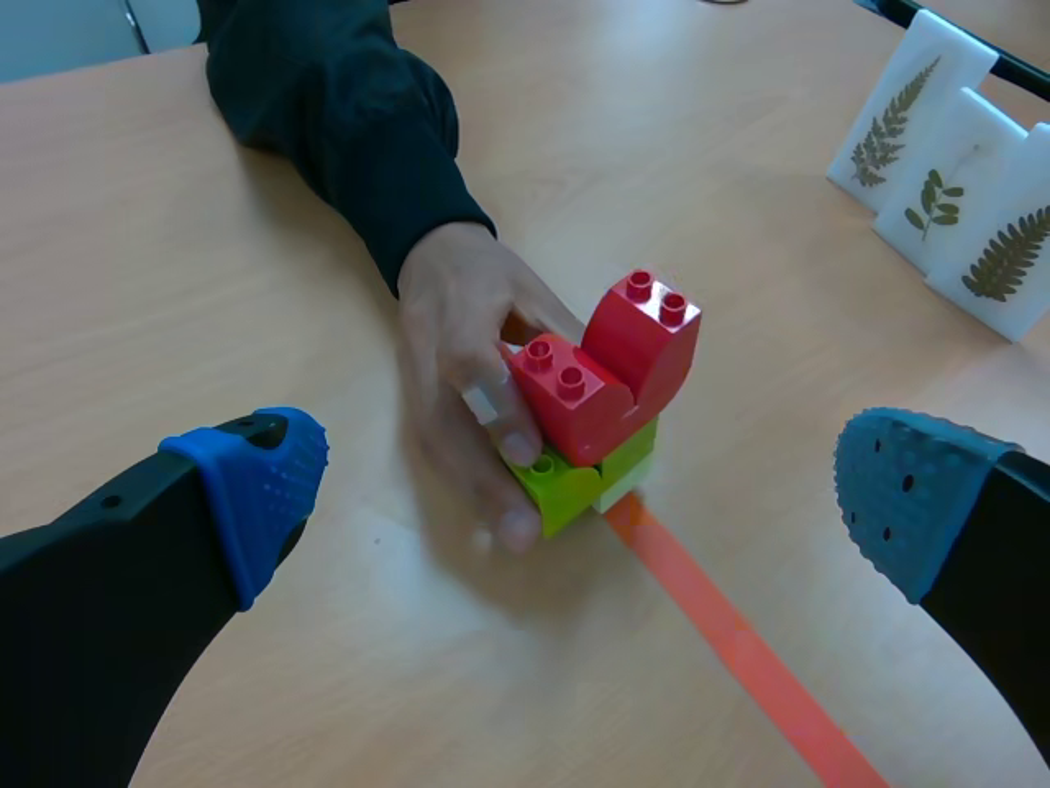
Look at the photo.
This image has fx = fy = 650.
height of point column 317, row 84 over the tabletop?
0.071 m
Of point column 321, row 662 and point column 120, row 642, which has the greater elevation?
point column 120, row 642
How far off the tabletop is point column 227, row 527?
0.177 m
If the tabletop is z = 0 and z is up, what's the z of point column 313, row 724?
0.000 m
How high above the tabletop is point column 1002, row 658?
0.183 m
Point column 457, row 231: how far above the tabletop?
0.053 m
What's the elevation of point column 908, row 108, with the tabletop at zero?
0.053 m
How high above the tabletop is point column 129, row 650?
0.183 m
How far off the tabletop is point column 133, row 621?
0.185 m
